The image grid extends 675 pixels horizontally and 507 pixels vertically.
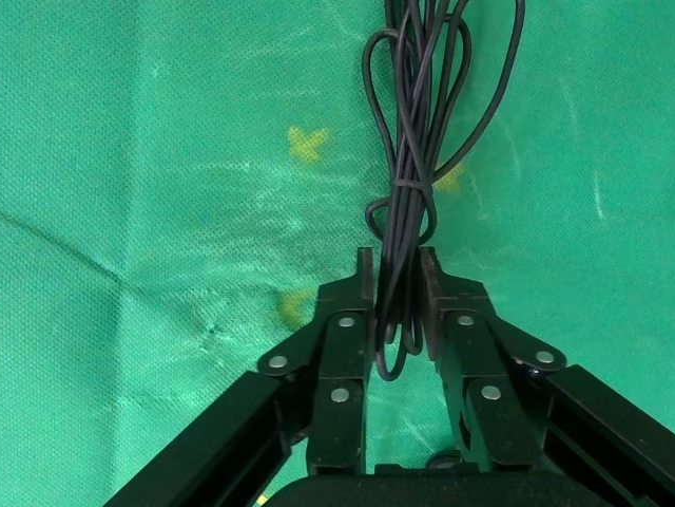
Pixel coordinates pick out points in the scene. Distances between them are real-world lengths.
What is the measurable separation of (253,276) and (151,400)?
5.7 cm

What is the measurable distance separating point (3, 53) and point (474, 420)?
15.9cm

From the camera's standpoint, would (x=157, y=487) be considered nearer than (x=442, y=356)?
Yes

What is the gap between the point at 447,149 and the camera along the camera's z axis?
16.9 cm

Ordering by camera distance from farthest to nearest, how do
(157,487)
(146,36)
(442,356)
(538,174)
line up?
(538,174) > (146,36) > (442,356) > (157,487)

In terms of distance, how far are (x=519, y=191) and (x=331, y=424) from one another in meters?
0.134

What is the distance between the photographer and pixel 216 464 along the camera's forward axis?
7.6 cm

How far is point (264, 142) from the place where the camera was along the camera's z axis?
0.157 meters

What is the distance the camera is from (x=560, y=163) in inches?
7.09

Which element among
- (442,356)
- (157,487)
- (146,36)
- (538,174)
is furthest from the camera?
(538,174)

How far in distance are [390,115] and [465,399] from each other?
10.7cm

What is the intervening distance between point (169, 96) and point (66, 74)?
2.9 centimetres

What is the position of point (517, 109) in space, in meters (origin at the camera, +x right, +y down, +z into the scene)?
(0.069, -0.055, 0.172)

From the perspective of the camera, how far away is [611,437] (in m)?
0.077

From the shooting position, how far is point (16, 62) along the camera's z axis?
0.139 meters

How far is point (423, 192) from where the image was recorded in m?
0.143

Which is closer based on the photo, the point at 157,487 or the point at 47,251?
the point at 157,487

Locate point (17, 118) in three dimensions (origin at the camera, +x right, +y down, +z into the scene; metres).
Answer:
(-0.094, -0.040, 0.142)

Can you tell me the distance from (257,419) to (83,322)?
0.098 metres

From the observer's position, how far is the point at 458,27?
160 millimetres

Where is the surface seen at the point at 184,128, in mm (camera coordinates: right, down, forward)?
(-49, -40, 151)

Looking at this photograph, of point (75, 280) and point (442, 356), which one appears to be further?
point (75, 280)

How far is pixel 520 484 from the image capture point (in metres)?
0.062
